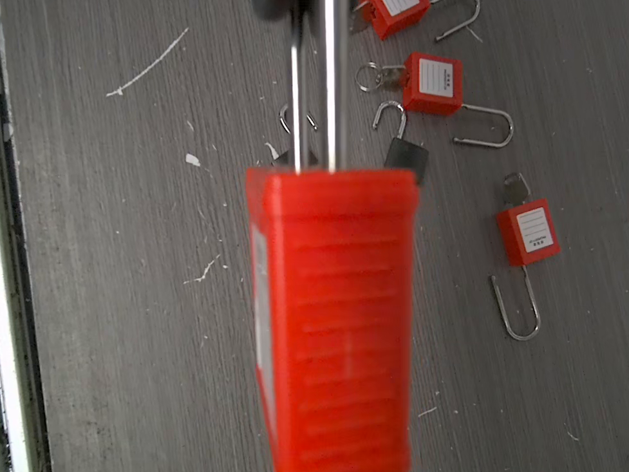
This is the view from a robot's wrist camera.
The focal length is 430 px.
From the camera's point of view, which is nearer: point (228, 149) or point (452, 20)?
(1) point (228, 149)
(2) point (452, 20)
(1) point (228, 149)
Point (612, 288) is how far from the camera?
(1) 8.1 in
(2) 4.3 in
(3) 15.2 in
(3) 15.2 in
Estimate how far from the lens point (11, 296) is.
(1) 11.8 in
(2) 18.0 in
(1) 11.8 in
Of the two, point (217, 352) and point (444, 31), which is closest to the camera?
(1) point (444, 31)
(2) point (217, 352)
(2) point (217, 352)
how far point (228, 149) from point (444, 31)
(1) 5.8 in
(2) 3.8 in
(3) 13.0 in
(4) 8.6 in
(4) 8.6 in
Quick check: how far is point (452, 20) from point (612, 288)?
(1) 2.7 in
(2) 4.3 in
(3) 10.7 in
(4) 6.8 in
(3) 10.7 in
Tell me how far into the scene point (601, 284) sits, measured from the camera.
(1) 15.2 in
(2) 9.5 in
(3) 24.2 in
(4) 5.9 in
(1) 15.2 in
